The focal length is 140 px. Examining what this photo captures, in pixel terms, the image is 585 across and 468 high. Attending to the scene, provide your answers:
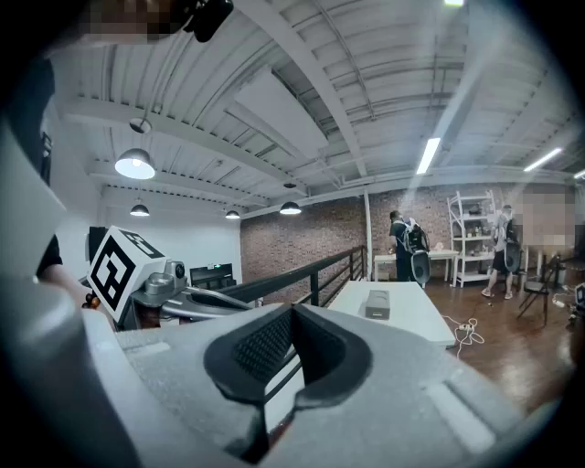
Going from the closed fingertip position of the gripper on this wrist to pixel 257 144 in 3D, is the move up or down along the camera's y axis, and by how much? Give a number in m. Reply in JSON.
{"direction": "up", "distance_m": 1.751}

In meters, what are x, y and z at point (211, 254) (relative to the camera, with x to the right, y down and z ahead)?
(-3.377, 0.775, 5.116)

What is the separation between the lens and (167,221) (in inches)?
148.98

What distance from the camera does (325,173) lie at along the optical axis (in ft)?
9.590

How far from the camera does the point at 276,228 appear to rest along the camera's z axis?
16.962 ft

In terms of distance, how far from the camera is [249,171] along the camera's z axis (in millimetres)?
3195

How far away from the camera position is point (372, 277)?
10.781ft

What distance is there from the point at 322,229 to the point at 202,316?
419.7cm

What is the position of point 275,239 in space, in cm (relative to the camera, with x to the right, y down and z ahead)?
(-71.3, 13.1, 517.5)

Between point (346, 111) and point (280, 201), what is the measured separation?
3.880m

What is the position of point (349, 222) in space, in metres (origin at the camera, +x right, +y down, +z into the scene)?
(1.564, -0.369, 3.751)

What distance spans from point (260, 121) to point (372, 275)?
13.254ft

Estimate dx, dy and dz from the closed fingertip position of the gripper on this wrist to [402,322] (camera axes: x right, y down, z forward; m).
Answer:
(0.500, 0.342, 0.365)

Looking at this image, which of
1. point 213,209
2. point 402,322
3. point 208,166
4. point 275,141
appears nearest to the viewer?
point 402,322

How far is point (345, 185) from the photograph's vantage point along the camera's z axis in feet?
11.394

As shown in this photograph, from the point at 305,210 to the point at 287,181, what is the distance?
1558mm

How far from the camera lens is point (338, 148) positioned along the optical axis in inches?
97.20

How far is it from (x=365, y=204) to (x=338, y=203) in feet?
2.593

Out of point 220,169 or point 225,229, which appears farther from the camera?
point 225,229

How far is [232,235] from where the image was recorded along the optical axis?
5894 millimetres

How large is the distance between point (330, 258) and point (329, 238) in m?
2.812

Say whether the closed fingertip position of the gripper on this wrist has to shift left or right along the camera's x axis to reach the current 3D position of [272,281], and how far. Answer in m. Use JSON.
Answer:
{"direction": "left", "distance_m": 0.094}

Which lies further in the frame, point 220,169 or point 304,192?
point 304,192

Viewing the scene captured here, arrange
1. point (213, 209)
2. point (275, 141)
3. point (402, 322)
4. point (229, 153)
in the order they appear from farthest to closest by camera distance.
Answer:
point (213, 209) → point (229, 153) → point (275, 141) → point (402, 322)

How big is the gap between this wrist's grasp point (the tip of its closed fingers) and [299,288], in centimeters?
467.3

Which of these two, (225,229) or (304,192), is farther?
(225,229)

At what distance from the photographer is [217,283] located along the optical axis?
5.304 meters
